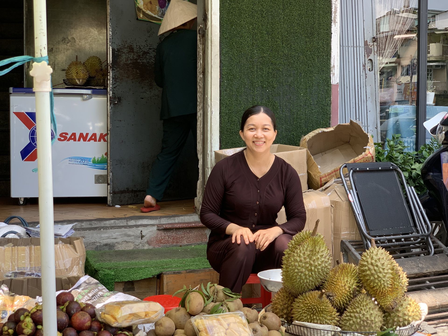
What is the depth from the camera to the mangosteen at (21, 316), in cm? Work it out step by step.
Edge pixels: (14, 320), (28, 310)
True size parallel to the image plane ≈ 6.5 cm
Apparent size = sqrt((28 - 14)^2 + (320 - 310)^2) = 17 px
Focal length ≈ 440 px
Distance from the camera = focal length * true size / apparent size = 440 * 6.5 / 17 = 168.2 cm
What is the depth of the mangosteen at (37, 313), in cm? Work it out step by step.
Edge pixels: (37, 304), (38, 325)
True size parallel to the image plane ≈ 7.1 cm
Apparent size = sqrt((38 - 37)^2 + (325 - 304)^2) = 21 px
Distance from the camera = focal length * true size / apparent size = 440 * 7.1 / 21 = 148.8 cm
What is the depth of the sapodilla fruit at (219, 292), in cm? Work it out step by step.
Edge pixels: (210, 295), (227, 295)
True size parallel to the image plane ≈ 6.5 cm
Apparent size = 227 - 210 = 17 px
Distance from the camera = focal length * true size / apparent size = 440 * 6.5 / 17 = 168.2 cm
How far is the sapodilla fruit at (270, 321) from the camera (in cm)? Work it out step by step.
Edge pixels: (259, 321), (280, 321)
True size parallel to the image plane ≈ 7.8 cm
Apparent size = 280 - 259 = 21 px
Distance from the camera = focal length * true size / apparent size = 440 * 7.8 / 21 = 163.4 cm
